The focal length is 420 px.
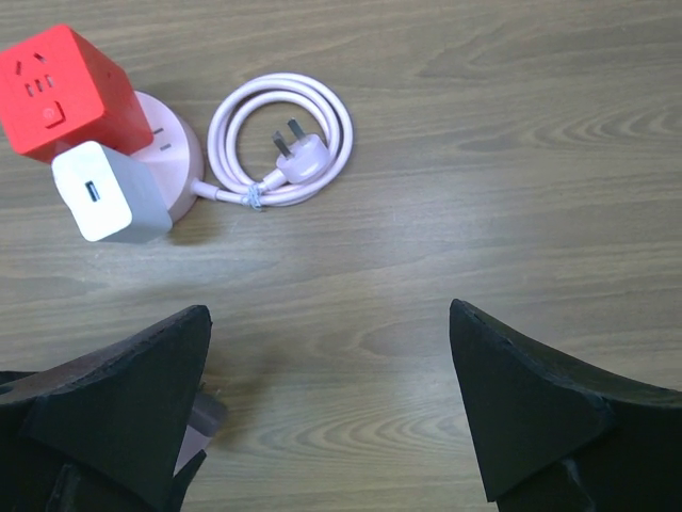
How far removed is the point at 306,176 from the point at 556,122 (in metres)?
0.196

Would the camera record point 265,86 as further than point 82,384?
Yes

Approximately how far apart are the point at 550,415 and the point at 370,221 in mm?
251

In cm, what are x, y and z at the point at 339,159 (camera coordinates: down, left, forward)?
(-7.2, 0.3, 30.7)

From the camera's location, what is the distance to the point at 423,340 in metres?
0.319

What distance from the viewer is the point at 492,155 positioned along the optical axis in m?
0.318

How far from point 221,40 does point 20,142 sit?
16.1 centimetres

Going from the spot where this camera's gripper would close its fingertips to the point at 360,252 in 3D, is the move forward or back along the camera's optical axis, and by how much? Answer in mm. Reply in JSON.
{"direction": "forward", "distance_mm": 171}

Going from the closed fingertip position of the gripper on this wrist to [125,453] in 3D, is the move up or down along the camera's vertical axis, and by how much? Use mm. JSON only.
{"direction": "down", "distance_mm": 25}

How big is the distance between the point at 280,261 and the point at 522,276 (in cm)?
18.4

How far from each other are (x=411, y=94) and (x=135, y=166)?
20.4 cm

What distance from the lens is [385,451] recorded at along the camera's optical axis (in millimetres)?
319

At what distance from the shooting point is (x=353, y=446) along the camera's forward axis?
31.9 cm

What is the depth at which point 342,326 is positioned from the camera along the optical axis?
1.050ft

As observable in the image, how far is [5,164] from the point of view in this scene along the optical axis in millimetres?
325

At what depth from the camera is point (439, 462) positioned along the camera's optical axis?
0.318 m

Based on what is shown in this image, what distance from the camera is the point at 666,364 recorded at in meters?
0.315

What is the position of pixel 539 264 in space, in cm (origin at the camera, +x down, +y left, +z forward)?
(0.4, -14.9, 31.8)

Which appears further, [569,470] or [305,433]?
[305,433]

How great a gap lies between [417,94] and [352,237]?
12.0 cm

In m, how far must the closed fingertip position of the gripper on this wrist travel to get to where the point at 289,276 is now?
0.175

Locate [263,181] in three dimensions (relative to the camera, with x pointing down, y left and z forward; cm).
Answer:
(-5.5, 5.7, 30.2)

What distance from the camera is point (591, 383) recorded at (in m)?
0.076

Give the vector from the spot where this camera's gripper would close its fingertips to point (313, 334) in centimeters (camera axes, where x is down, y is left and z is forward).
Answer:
(3.8, 1.7, 17.1)
